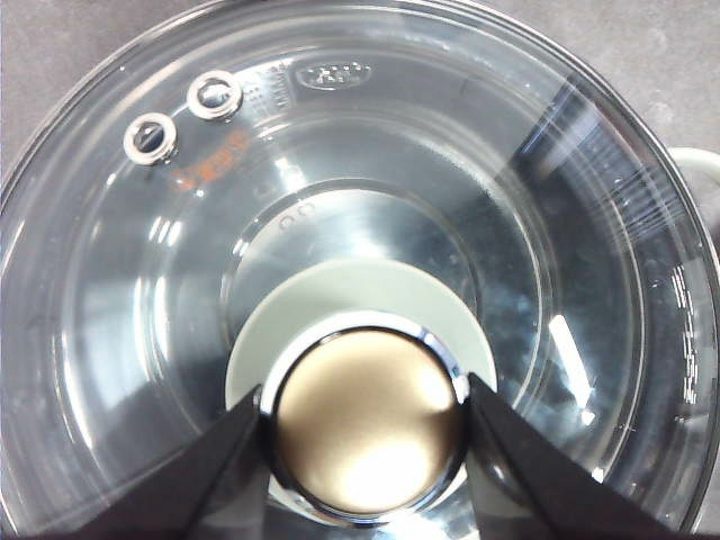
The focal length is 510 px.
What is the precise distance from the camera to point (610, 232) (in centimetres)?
18.7

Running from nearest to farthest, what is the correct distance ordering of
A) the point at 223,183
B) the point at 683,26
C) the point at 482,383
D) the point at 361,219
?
1. the point at 482,383
2. the point at 223,183
3. the point at 361,219
4. the point at 683,26

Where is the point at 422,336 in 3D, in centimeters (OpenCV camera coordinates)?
(1.0, 1.5, 11.0)

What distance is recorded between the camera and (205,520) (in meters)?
0.080

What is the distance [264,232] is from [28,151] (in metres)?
0.117

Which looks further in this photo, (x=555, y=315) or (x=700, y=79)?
(x=700, y=79)

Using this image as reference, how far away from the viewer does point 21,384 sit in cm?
17.0

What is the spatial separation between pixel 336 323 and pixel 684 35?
1.016 feet

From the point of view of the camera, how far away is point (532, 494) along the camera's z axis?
0.079 metres

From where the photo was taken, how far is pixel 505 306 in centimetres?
26.0

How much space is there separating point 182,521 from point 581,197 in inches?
6.60

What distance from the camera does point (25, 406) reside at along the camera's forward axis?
6.70 inches

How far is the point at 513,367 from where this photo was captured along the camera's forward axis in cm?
25.7

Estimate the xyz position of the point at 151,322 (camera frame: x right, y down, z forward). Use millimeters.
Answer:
(-101, 24, 231)

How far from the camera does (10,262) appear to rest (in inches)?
6.41

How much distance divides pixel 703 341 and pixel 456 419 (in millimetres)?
111

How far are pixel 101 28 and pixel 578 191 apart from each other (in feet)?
0.890

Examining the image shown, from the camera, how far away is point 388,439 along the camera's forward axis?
0.107 metres

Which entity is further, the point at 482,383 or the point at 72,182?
the point at 72,182

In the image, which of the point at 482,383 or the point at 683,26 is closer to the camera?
the point at 482,383

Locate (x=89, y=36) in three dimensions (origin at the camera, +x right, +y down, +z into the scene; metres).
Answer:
(-0.161, -0.131, 0.289)

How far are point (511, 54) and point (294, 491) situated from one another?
0.473ft

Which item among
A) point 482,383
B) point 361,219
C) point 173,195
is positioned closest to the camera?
point 482,383
